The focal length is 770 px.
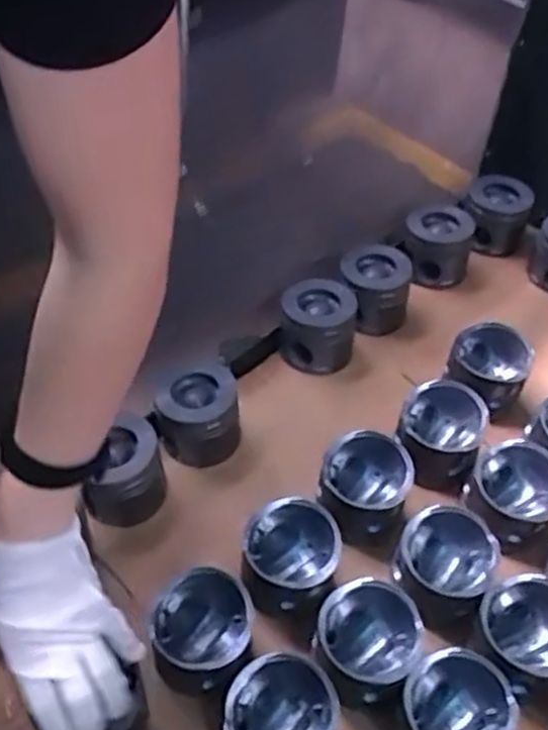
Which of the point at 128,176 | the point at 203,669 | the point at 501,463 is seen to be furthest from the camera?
the point at 501,463

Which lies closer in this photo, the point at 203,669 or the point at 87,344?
the point at 87,344

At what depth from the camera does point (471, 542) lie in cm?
69.7

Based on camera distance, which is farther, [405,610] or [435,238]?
[435,238]

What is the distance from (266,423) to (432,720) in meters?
0.341

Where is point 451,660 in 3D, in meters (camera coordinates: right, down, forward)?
(0.145, 0.242, 0.634)

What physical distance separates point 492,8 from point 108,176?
5.261 feet

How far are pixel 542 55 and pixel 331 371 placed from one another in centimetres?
42.4

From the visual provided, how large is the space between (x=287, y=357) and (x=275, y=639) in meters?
0.320

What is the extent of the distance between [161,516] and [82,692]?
0.273 meters

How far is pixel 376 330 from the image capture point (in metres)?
0.921

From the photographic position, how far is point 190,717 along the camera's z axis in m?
0.656

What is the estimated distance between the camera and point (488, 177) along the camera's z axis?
101.8 cm

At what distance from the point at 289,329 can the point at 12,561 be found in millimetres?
432

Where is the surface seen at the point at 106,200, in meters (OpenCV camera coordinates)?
(-0.080, -0.079, 0.367)

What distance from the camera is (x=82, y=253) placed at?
15.16 inches

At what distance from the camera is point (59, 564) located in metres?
0.529

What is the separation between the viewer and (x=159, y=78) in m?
0.333

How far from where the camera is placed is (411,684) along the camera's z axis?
1.988 ft

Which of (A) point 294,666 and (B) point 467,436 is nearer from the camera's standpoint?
(A) point 294,666

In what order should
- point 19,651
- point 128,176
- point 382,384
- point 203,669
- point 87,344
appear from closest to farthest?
point 128,176 → point 87,344 → point 19,651 → point 203,669 → point 382,384

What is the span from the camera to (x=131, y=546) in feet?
2.491

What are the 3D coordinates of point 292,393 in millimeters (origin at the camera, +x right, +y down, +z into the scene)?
(21, 32, 878)
